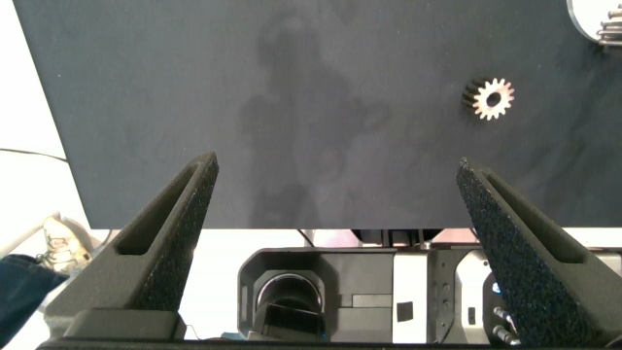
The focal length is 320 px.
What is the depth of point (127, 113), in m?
0.334
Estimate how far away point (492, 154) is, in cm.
37.3
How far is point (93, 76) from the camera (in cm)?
31.7
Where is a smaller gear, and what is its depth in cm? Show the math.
Location: (487, 95)
Edges: (488, 79), (488, 120)
Apparent span = 120 - 79 = 41 px
Physical span ~ 4.2 cm
Depth = focal length * physical span / apparent span = 320 * 4.2 / 41 = 32.8 cm
